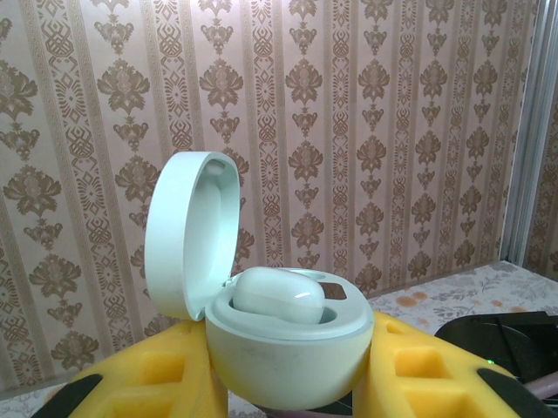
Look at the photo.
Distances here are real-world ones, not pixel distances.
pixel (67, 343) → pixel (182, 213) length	0.630 m.
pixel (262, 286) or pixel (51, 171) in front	Pixel (262, 286).
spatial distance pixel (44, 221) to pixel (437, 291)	0.735 m.
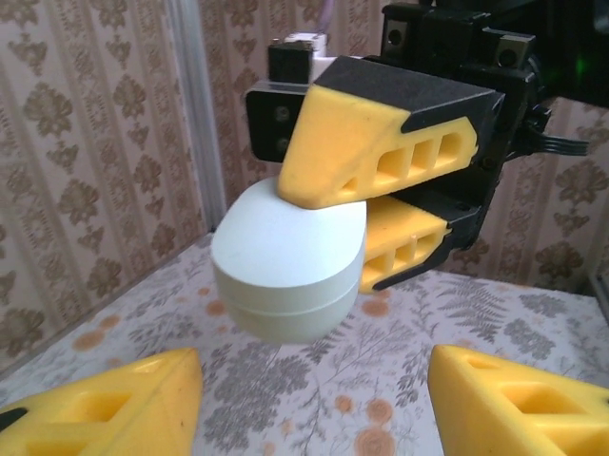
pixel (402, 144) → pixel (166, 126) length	0.690 m.
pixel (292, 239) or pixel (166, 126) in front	Pixel (292, 239).
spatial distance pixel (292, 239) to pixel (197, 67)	0.722 m.
